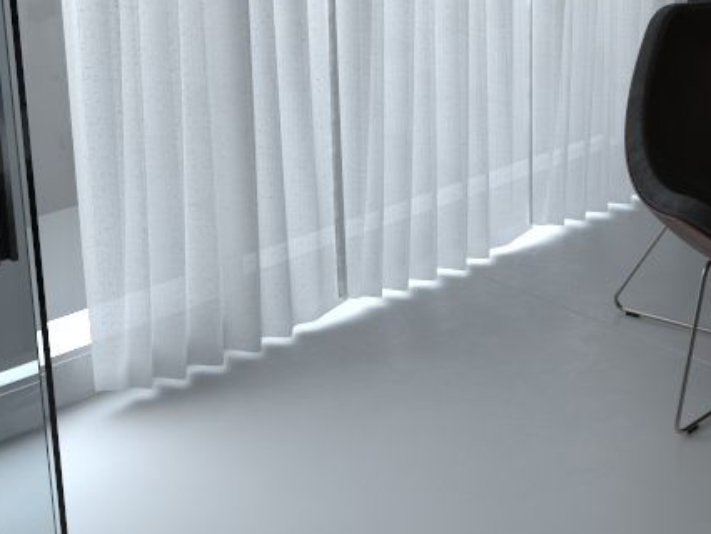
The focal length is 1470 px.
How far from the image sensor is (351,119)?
3191mm

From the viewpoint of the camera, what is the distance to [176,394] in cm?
304

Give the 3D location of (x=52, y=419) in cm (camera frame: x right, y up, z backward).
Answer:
(-29, -15, -153)

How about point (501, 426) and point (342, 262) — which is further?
point (342, 262)

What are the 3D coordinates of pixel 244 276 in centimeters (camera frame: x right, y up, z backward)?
(-22, -2, -311)

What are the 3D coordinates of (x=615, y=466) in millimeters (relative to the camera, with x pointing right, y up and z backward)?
(471, -360, -2691)

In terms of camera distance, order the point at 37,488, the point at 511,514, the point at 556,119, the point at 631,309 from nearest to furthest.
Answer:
the point at 37,488 → the point at 511,514 → the point at 631,309 → the point at 556,119

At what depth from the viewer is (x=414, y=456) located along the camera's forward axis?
2765 millimetres

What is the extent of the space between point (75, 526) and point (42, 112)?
77 cm

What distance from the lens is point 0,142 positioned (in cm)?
140

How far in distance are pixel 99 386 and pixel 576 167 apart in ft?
4.54

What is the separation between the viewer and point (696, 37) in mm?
3092

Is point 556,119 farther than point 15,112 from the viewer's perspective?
Yes

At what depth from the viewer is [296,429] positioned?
9.46 feet

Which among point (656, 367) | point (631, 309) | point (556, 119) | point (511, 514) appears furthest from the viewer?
point (556, 119)

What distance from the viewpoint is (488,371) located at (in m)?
3.06

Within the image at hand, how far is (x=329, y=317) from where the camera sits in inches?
131

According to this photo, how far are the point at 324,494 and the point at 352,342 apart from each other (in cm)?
60

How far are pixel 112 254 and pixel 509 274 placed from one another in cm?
104

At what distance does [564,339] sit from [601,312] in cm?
16

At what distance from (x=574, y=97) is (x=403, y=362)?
0.95 meters

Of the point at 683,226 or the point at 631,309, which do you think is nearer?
the point at 683,226

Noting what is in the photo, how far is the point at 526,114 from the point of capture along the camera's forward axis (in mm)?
3561
